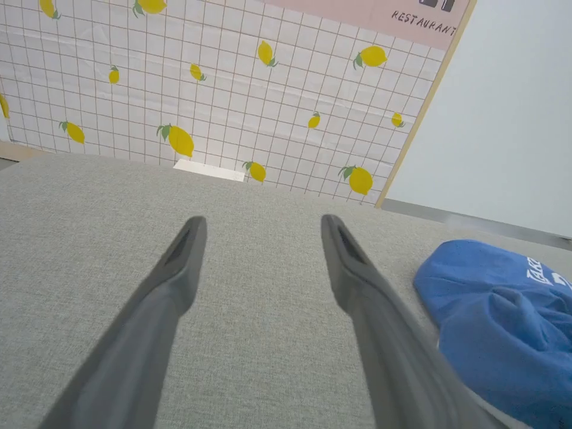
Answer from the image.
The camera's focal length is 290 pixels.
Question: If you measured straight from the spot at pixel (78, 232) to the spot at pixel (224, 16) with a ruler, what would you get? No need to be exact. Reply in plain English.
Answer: The distance from the spot at pixel (78, 232) to the spot at pixel (224, 16) is 69 centimeters.

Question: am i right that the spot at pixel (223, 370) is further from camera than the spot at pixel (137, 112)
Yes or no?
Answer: no

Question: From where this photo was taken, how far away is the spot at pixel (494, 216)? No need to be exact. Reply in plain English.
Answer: From where the picture was taken, the spot at pixel (494, 216) is about 127 centimeters away.

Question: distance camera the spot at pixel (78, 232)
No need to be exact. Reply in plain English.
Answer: The z-distance from the camera to the spot at pixel (78, 232) is 26 centimeters.

